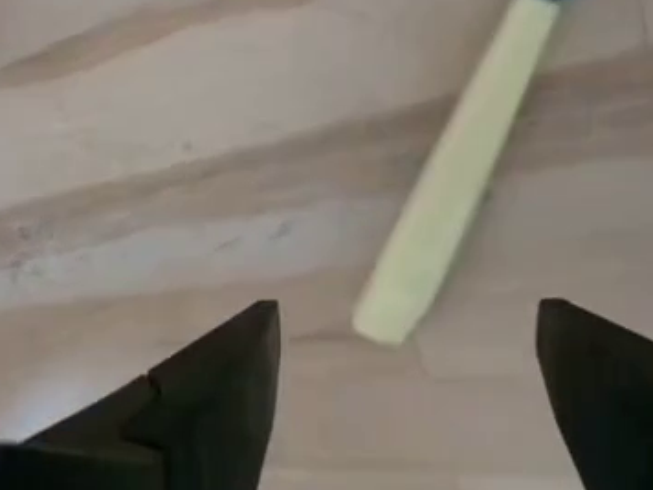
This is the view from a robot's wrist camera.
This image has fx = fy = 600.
Give me the range from the camera to the spot at 279,59. Measure in metres.
Answer:
0.162 meters
How far would I have to move to get from the spot at 365,358 to the spot at 615,52 in a straight line (metres)?
Answer:
0.126 meters
How far does the spot at 615,52 lie from the point of view of this shot (metres)?
Answer:
0.131 meters
the spot at 501,397 or the spot at 332,24 nearer to camera
Answer:
The spot at 332,24
what depth is the spot at 206,184 at
Measure in metres.
Answer:
0.194 meters
